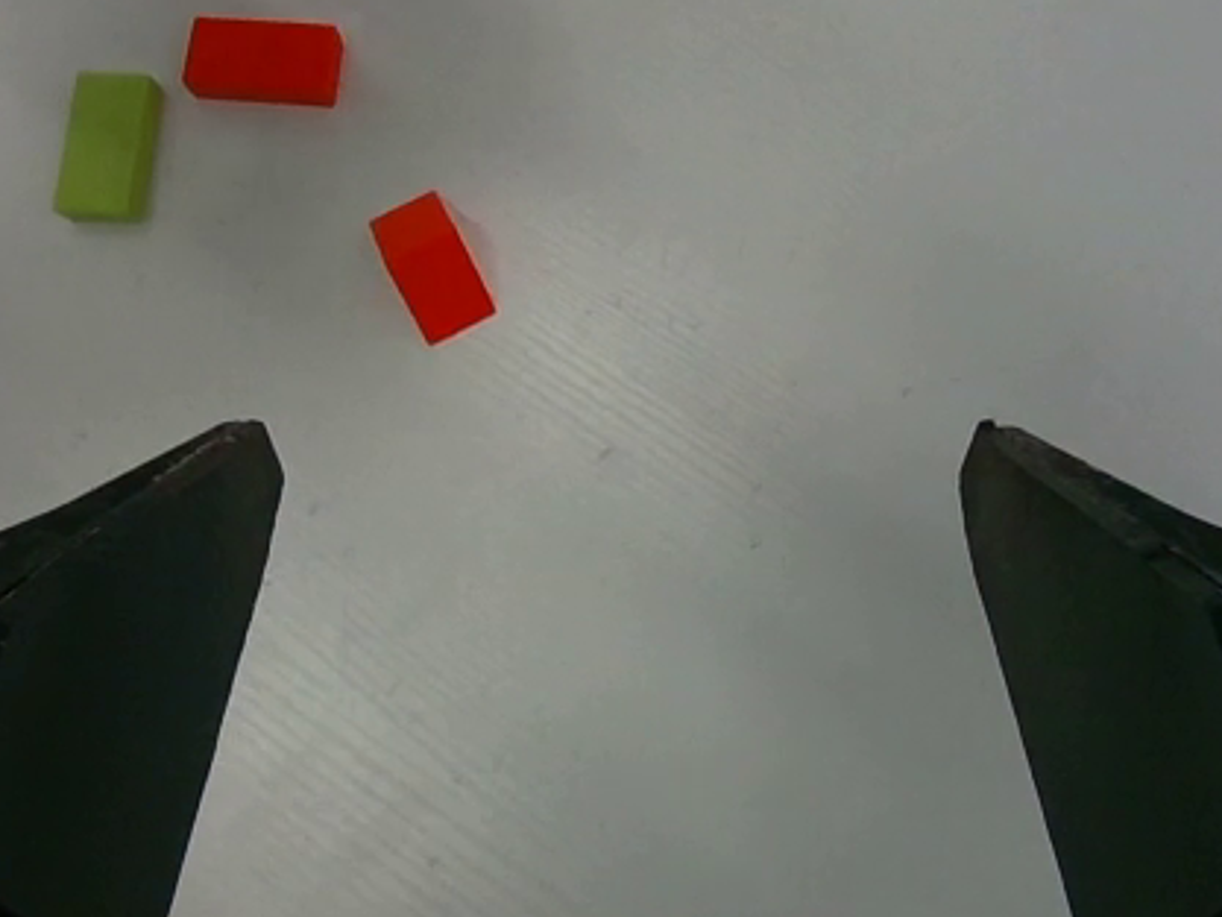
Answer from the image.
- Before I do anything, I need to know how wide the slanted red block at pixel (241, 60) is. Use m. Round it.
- 0.03 m
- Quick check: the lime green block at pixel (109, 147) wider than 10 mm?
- yep
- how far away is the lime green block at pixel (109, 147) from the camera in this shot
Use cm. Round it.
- 38 cm
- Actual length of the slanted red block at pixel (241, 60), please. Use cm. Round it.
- 5 cm
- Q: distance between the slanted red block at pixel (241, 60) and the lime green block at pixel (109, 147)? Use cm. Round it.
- 5 cm
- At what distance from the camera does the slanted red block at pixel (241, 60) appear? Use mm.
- 388 mm
